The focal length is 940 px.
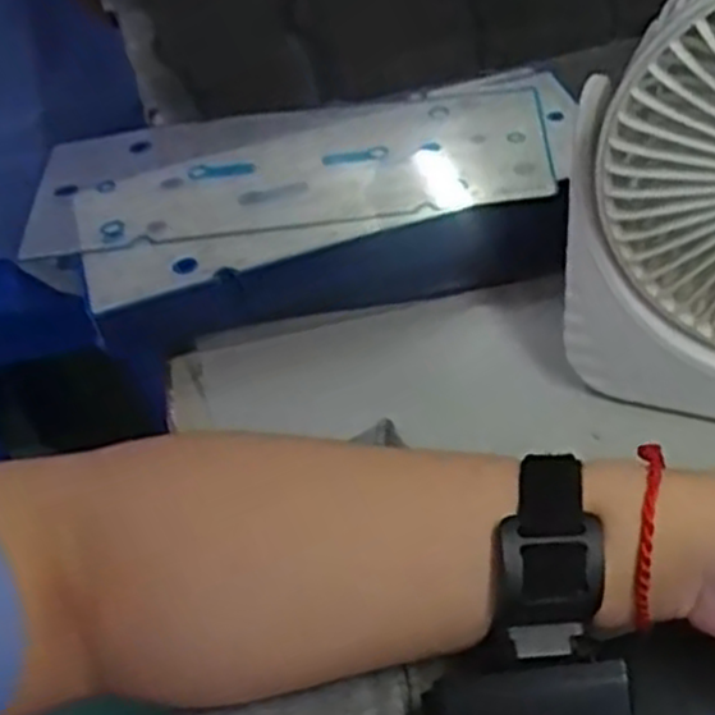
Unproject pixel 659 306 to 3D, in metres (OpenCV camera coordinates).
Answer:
(0.131, -0.021, 0.404)

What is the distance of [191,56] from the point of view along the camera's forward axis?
25.98 inches

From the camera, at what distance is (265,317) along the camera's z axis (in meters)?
0.535

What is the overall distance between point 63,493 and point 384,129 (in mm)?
317

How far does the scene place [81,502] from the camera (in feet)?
1.137

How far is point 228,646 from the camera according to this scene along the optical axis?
337 millimetres

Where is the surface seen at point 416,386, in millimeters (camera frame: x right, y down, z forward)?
(31, 17, 485)

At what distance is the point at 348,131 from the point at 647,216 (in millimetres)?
253

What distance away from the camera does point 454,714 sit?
321mm

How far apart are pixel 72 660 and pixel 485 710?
148 mm

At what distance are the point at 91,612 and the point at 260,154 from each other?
32.2 centimetres

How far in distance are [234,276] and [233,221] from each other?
40mm

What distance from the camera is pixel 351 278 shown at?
52.4cm

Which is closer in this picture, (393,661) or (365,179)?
(393,661)

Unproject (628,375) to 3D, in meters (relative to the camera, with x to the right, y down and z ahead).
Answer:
(0.128, 0.009, 0.436)

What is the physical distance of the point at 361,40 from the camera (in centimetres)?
70.6

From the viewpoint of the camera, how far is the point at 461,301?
51.9cm

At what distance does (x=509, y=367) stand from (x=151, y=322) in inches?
7.53

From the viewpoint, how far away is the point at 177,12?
2.095 feet
